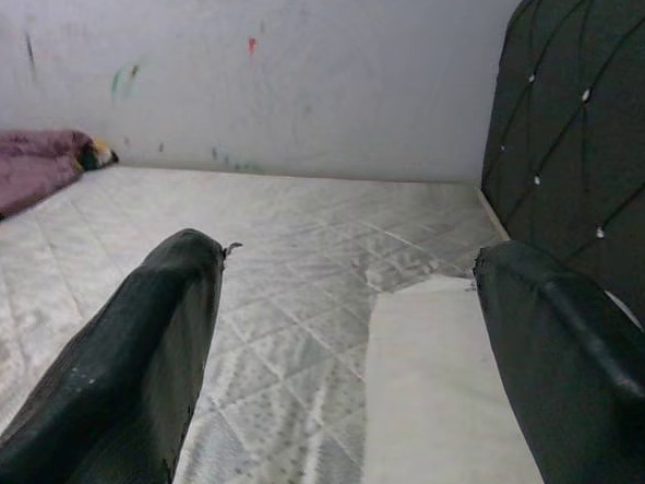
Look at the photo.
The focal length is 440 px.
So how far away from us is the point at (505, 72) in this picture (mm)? 1139
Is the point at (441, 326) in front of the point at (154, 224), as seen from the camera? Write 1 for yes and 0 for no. 1
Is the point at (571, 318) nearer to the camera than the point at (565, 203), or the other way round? point at (571, 318)
